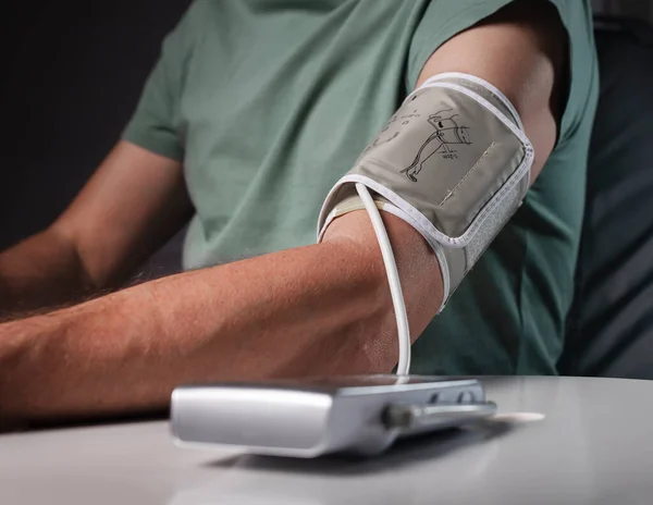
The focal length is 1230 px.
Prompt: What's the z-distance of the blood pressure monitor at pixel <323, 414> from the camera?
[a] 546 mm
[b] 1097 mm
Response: [a]

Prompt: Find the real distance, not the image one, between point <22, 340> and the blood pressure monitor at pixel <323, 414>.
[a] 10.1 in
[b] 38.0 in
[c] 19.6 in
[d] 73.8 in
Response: [a]

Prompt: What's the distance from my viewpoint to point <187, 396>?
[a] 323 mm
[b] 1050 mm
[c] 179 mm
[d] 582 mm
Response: [d]

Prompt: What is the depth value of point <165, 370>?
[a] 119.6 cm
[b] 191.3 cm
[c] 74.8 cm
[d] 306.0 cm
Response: [c]

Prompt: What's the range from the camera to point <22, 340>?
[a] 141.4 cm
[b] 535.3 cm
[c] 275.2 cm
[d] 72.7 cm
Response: [d]

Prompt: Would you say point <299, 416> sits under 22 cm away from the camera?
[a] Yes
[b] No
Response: [b]

